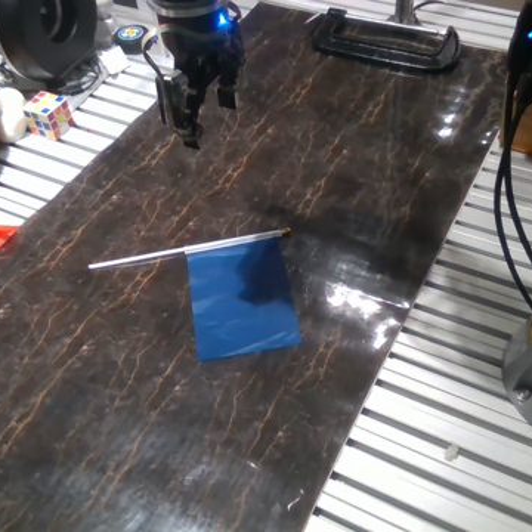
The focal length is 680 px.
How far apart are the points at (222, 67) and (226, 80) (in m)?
0.05
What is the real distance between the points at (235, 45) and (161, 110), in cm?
13.1
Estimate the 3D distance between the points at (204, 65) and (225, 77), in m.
0.08
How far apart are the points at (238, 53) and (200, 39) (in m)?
0.11
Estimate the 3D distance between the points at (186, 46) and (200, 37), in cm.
1.7
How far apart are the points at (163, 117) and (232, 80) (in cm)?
12.2
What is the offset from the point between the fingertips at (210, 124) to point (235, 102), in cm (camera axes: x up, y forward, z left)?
3.1, 1.6, -2.9
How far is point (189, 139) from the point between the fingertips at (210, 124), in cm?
5.5
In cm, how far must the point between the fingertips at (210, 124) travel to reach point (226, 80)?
5.7
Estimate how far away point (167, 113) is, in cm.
74.8
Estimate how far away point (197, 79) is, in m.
0.74
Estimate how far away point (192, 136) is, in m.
0.78
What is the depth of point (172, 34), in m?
0.70
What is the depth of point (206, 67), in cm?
73.9
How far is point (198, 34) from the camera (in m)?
0.70
